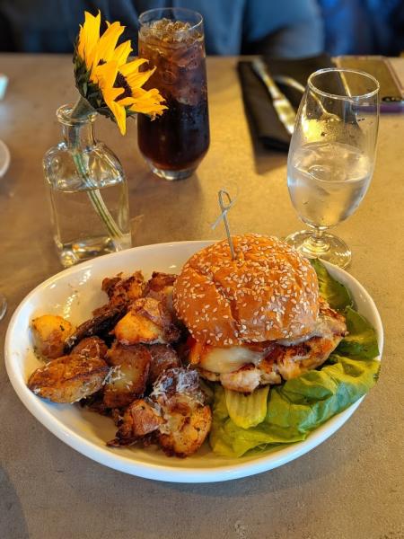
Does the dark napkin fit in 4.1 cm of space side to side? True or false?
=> false
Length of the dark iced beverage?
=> 15.9 cm
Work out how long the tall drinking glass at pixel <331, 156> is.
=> 16.3 cm
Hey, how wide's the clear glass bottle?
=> 6.7 cm
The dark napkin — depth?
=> 102.4 cm
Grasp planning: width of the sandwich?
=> 12.5 cm
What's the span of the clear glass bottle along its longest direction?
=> 13.1 cm
